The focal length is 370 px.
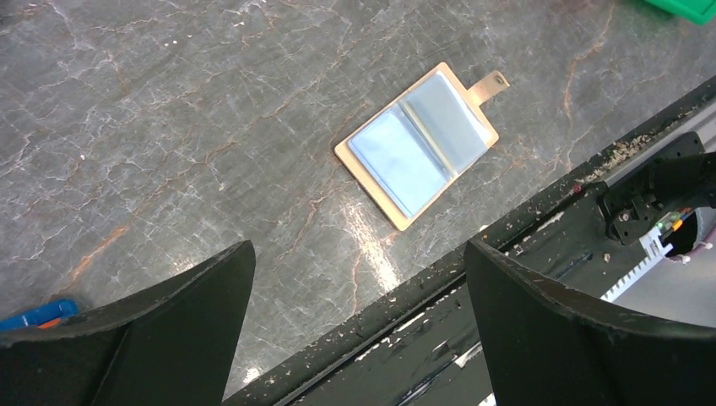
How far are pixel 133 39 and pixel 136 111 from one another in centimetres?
6.2

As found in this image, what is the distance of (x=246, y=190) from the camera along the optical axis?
1.057 feet

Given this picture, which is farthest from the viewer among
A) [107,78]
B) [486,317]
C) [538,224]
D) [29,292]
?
[538,224]

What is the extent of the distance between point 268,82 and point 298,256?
0.162 meters

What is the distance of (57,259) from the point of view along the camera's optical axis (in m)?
0.278

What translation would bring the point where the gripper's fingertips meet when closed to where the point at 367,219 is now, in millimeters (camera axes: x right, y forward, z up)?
(6, 204, 4)

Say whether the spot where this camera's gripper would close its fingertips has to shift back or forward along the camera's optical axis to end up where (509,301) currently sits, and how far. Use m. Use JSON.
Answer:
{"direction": "back", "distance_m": 0.045}

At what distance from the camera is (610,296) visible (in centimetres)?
43.2

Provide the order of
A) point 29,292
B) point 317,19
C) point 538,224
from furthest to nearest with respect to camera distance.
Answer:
point 538,224, point 317,19, point 29,292

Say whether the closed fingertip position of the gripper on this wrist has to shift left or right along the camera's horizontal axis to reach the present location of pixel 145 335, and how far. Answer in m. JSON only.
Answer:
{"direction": "left", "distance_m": 0.043}

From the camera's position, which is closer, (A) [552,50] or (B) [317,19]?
(B) [317,19]

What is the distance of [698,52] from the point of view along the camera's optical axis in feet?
1.700

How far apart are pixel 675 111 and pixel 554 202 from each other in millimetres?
248

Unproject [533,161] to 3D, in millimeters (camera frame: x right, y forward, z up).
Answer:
(194, 417, 50)

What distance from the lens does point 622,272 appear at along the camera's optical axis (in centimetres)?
44.0

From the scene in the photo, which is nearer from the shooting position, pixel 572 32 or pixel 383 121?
pixel 383 121

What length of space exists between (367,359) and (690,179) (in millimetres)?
408

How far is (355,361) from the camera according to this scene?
339 millimetres

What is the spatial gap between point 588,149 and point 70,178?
53.1 cm

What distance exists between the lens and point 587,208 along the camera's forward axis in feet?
1.426

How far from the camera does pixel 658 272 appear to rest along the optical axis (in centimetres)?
46.0

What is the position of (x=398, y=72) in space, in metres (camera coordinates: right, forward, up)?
(0.035, 0.374, 0.136)

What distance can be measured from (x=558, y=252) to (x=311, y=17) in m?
0.367

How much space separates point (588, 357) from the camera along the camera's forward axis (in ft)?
0.225

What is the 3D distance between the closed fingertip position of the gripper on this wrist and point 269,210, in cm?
19.6

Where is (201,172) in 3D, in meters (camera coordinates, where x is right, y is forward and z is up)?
(-0.139, 0.313, 0.028)
